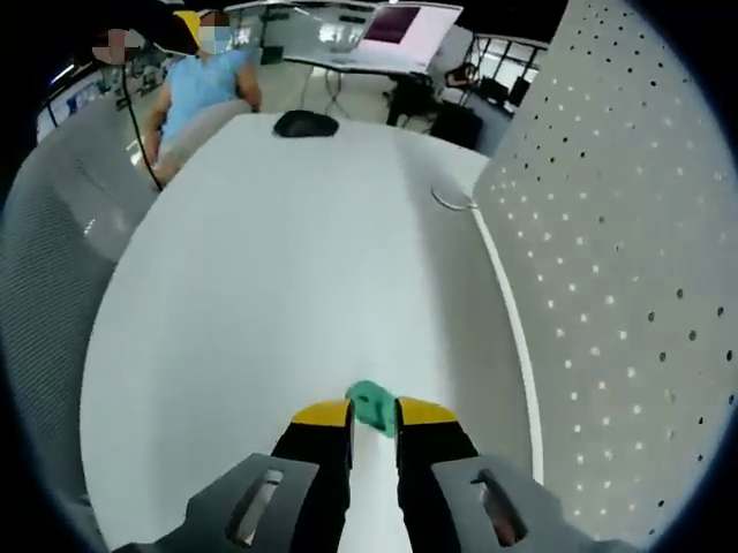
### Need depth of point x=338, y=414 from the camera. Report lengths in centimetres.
about 8.5 centimetres

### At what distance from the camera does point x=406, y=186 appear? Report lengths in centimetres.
about 28.3 centimetres

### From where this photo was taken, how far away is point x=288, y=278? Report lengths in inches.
about 7.0 inches

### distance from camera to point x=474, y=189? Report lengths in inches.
about 11.3 inches

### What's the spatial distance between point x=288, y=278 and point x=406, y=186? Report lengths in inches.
about 7.4 inches

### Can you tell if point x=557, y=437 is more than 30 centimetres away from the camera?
no

